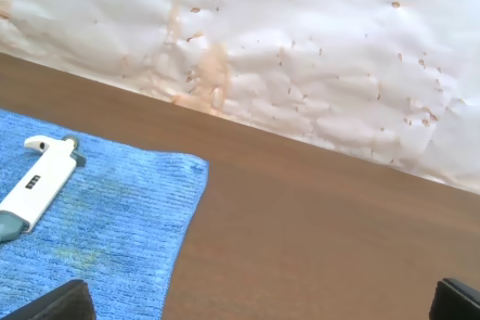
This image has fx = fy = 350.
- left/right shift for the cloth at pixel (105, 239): 0.146 m to the left
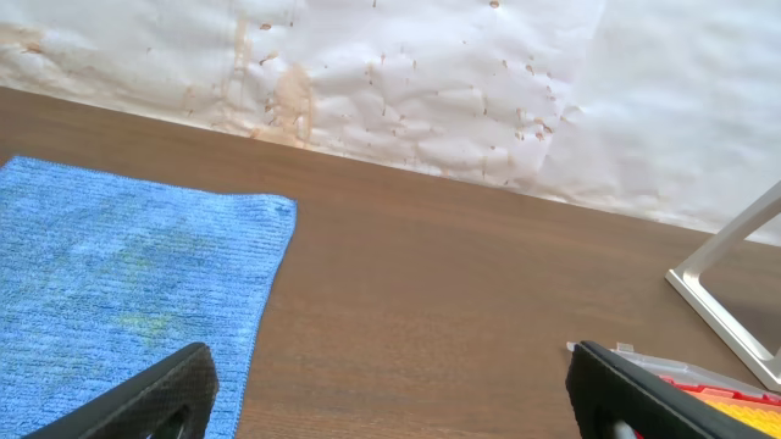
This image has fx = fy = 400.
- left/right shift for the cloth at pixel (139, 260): 0.220 m to the left
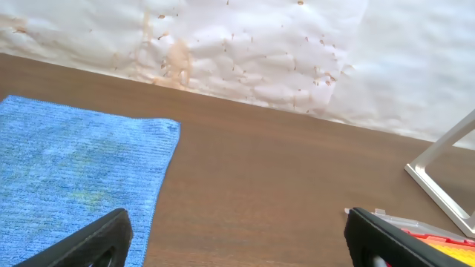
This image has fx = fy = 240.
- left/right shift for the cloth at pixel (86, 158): 0.219 m to the left
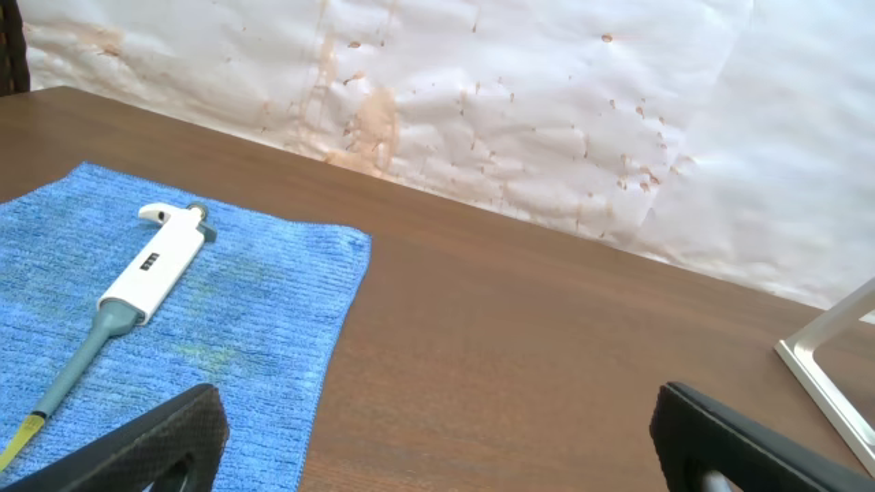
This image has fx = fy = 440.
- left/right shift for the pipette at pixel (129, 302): 0.208 m to the left
